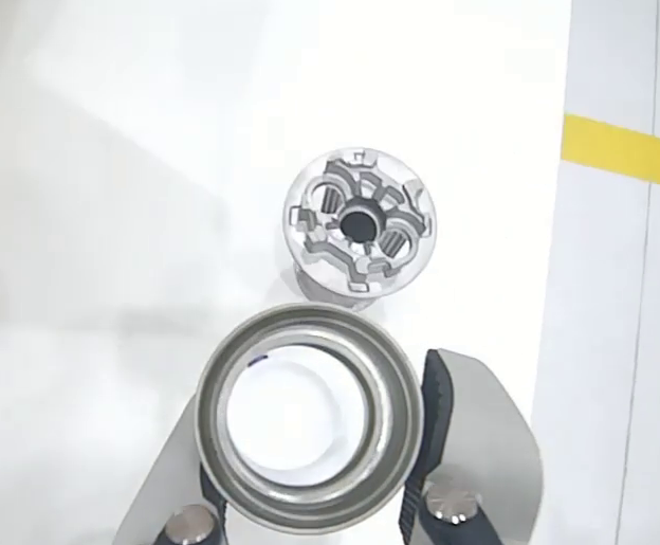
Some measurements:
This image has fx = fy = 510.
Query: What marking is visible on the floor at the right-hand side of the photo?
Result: A yellow stripe
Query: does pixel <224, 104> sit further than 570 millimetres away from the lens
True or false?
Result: false
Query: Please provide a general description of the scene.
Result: A two-fingered gripper at the bottom of the view is positioned around a round metallic ring-shaped part. Just beyond it, a grey cylindrical component with an intricate end face stands on a bright white surface. A paler area with a coloured band is visible along the right edge.
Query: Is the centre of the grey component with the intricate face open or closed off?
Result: Open, with a dark central hole
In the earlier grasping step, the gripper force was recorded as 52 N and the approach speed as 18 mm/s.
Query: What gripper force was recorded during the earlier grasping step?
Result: The recorded gripper force was 52 N.
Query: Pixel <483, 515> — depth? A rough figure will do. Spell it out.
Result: seventy-eight millimetres
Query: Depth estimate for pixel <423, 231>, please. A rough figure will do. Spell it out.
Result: two hundred millimetres
